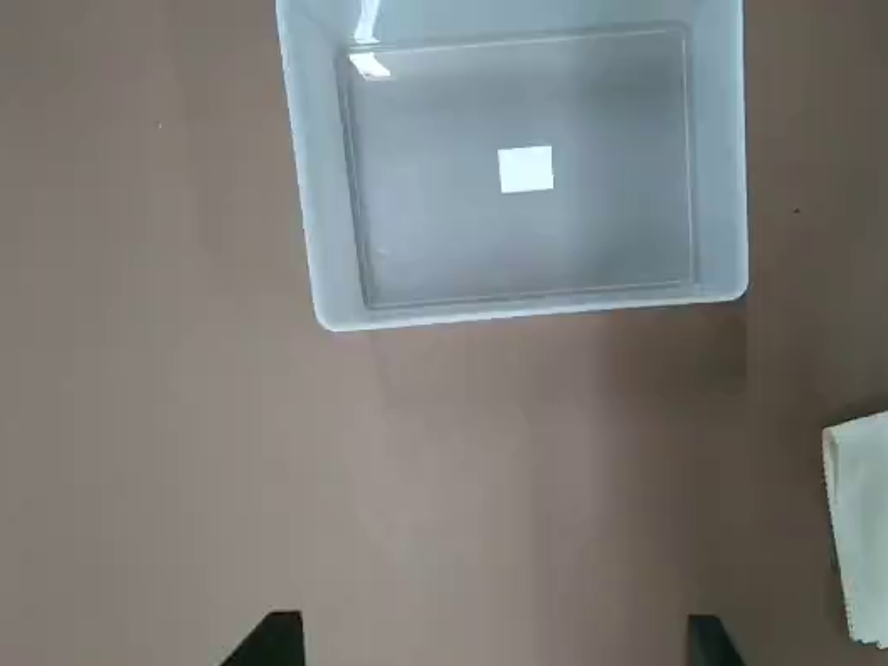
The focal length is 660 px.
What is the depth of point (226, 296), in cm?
57.9
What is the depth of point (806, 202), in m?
0.570
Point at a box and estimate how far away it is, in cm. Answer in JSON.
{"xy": [513, 170], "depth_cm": 56.5}
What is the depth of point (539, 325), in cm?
58.6
